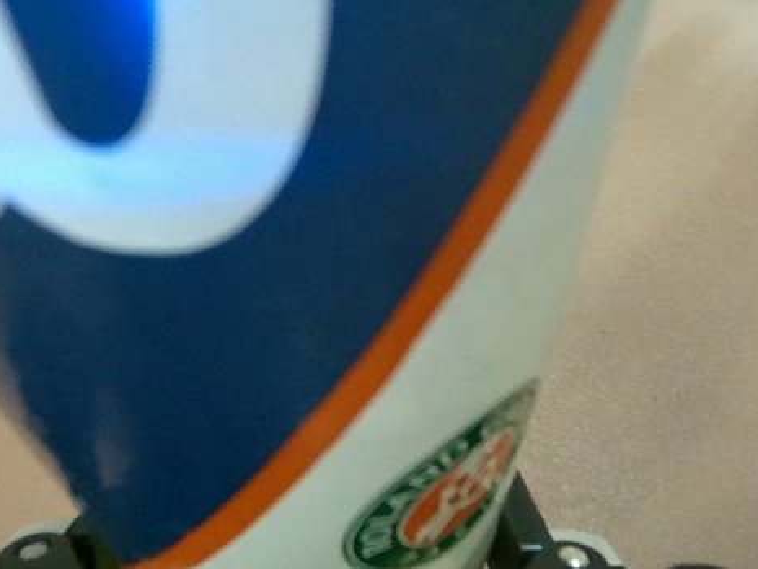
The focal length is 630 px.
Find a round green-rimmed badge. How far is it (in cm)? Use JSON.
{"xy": [439, 501], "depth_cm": 8.3}
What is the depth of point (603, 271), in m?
0.258
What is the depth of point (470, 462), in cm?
8.4
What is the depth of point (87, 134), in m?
0.069
